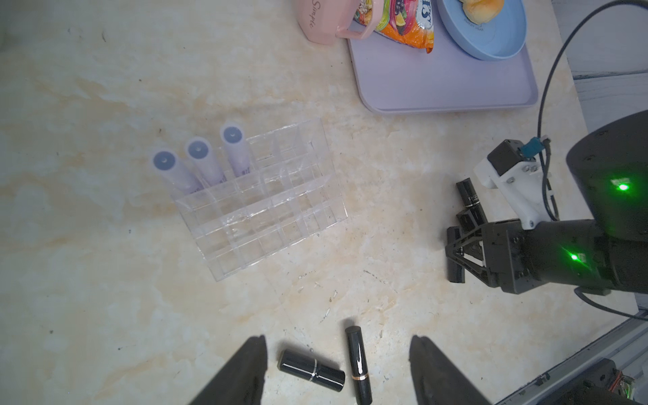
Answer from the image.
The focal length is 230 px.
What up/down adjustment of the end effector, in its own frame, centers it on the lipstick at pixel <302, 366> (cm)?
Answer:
down by 15.4
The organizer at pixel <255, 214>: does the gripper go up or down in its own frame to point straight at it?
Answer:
down
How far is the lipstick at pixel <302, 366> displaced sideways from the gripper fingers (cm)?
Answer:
left by 3.1
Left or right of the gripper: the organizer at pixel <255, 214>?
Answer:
left
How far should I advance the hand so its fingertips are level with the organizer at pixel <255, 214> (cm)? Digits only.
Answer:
16.8
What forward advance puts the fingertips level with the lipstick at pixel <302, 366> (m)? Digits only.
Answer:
0.084
